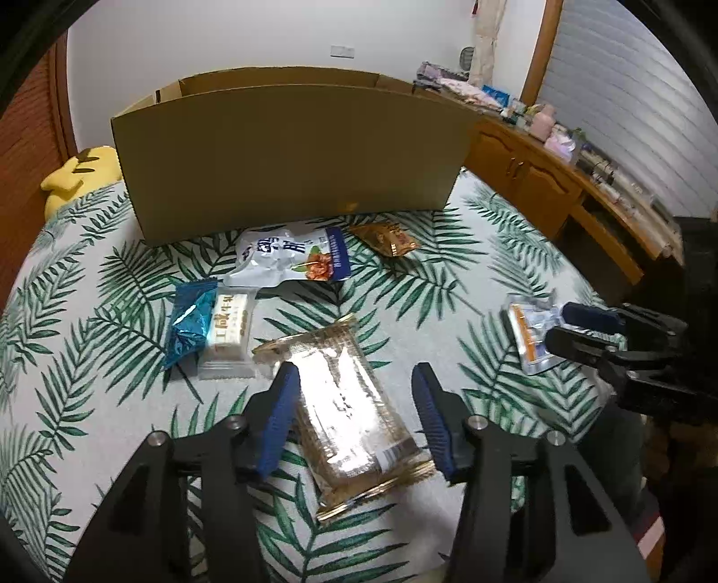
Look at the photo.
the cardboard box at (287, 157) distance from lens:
0.183 m.
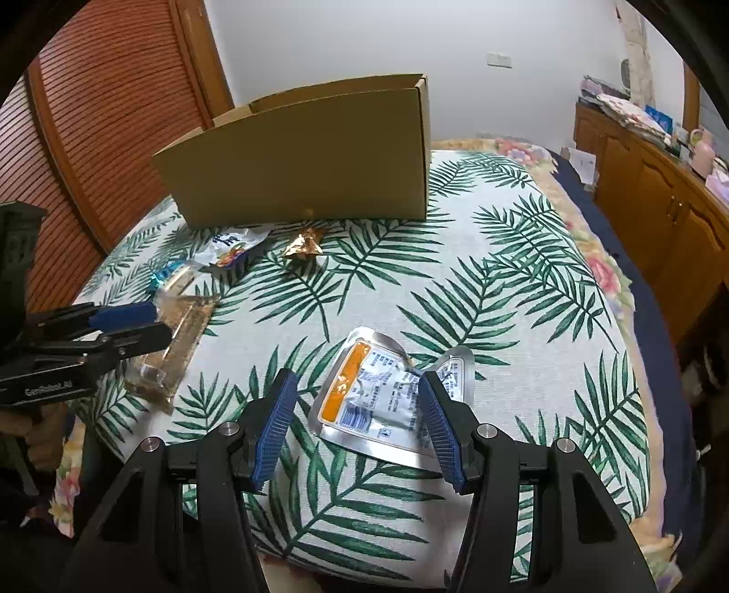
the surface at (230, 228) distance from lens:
0.283 m.
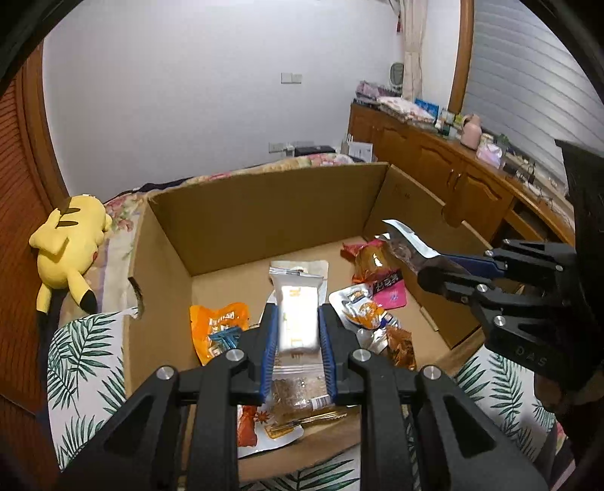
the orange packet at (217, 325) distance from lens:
0.223 m.
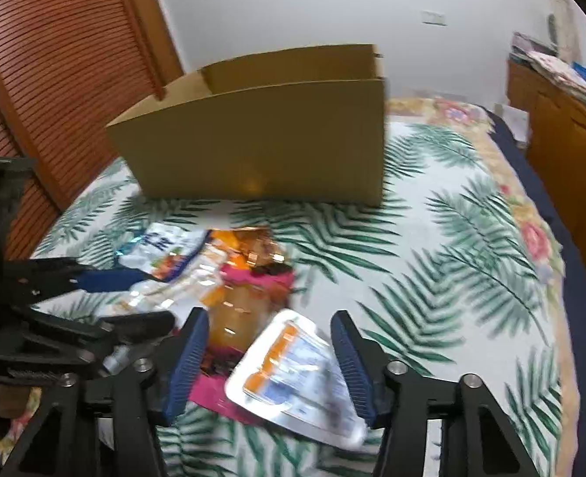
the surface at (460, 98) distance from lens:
1.558 m.
